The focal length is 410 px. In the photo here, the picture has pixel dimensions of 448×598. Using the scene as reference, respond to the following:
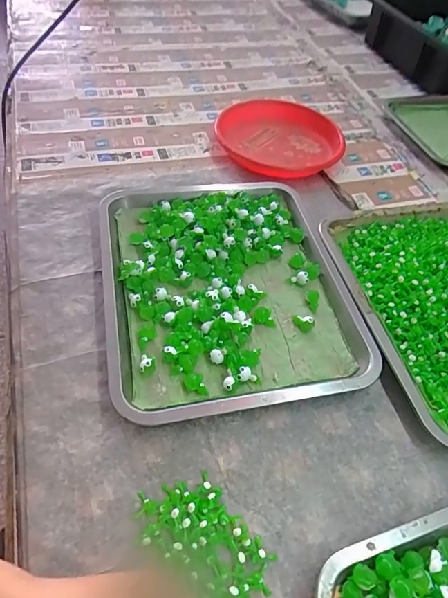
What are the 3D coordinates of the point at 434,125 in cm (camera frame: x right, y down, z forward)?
(35.9, -29.5, 70.7)

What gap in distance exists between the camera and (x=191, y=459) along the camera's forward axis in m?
0.356

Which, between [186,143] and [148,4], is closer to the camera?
[186,143]

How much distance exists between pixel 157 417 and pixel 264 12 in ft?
3.193

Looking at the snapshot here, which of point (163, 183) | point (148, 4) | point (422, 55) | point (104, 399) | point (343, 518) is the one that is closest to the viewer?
point (343, 518)

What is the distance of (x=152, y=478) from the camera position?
1.127 feet

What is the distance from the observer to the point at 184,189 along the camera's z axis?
0.543 m

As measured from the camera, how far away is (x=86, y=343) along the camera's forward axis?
1.357 feet

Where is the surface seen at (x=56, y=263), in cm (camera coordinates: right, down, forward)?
(-19.1, -4.1, 47.3)

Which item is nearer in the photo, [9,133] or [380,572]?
[380,572]

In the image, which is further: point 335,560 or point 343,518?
point 343,518

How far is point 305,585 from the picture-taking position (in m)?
0.307

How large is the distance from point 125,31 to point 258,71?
30.8 cm

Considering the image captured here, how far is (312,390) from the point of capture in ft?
1.258

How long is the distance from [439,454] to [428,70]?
0.709 meters

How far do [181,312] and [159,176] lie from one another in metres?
0.248

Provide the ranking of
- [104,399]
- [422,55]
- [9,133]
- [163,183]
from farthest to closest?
[422,55] → [9,133] → [163,183] → [104,399]

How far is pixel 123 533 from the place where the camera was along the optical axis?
1.037 ft

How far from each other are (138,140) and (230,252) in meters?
0.272

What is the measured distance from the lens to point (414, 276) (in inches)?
18.08

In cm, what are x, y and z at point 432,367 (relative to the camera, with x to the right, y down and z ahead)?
(20.8, 6.8, 41.5)

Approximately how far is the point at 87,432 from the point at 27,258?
0.737 feet

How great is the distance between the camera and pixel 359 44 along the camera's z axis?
879mm
